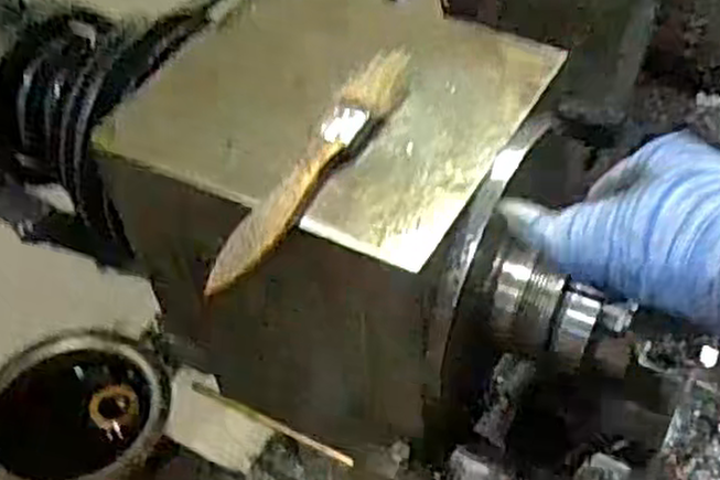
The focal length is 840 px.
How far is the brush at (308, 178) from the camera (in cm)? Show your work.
Edges: (411, 54), (203, 293)
Real size across the view ≈ 13.4 cm
Apparent size = √((411 − 203)² + (293 − 54)²) = 317 px
Depth = focal length × real size / apparent size = 840 × 13.4 / 317 = 35.5 cm
